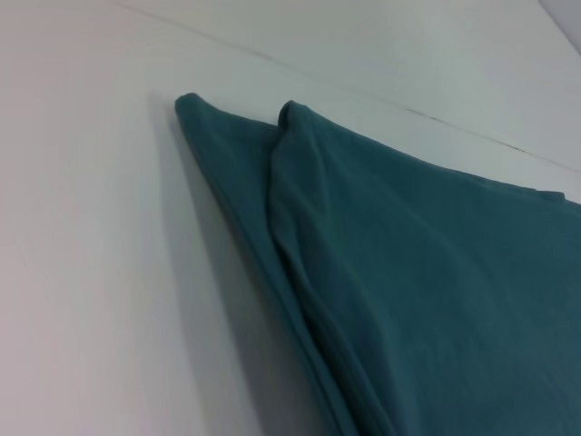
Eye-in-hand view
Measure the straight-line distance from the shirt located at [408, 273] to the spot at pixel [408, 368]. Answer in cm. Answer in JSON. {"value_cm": 6.3}
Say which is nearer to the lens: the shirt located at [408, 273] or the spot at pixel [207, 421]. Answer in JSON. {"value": "spot at pixel [207, 421]"}
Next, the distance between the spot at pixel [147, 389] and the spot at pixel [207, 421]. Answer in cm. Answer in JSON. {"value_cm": 2.5}
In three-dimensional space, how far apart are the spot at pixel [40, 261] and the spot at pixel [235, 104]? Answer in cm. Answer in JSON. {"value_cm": 16.4}
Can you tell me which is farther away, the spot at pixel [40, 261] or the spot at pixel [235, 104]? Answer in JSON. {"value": "spot at pixel [235, 104]"}
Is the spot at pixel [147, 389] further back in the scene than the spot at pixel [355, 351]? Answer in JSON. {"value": false}
